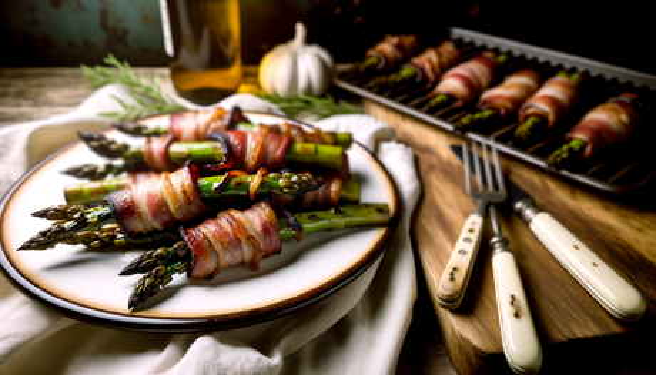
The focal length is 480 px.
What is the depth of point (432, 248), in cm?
34.6
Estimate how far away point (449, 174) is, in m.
0.435
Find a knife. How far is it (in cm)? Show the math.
Pixel: (576, 257)
Opposite edges: (451, 146), (639, 318)
Apparent size = sqrt((639 - 451)**2 + (318 - 146)**2) = 255 px
Physical size ~ 16.0 cm
Distance = focal length * physical size / apparent size = 480 * 16.0 / 255 = 30.1 cm
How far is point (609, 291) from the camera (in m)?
0.285
